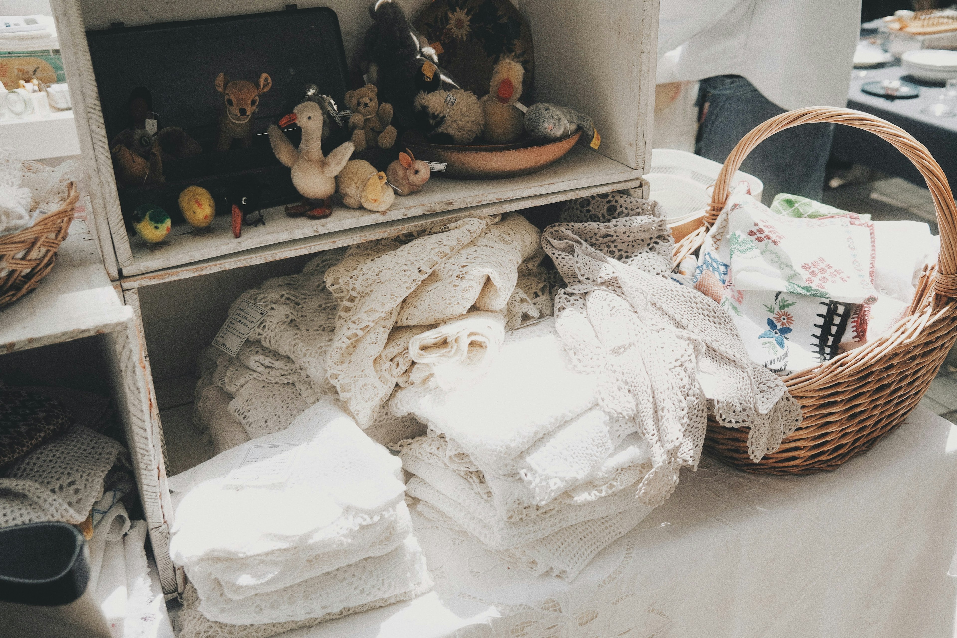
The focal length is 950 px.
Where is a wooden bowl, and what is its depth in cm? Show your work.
Pixel: (488, 156)
Endpoints: (400, 148), (567, 152)
Size in the image = √((567 - 400)² + (152 - 148)²) = 167 px
True size ≈ 19.2 cm
Depth = focal length · true size / size in the image = 950 · 19.2 / 167 = 109.2 cm
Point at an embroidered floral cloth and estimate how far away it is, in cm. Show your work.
Pixel: (789, 281)
Endpoints: (709, 231), (866, 329)
Size in the image = √((866 - 709)² + (329 - 231)²) = 185 px
True size ≈ 22.5 cm
Depth = focal length · true size / size in the image = 950 · 22.5 / 185 = 115.5 cm
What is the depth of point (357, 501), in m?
0.926
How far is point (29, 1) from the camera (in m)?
1.292
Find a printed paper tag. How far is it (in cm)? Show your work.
Pixel: (263, 465)
Endpoints: (223, 483), (299, 448)
Size in the image = √((299 - 223)² + (483 - 448)²) = 84 px
True size ≈ 8.6 cm
Depth = focal length · true size / size in the image = 950 · 8.6 / 84 = 97.3 cm
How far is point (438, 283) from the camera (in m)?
1.052
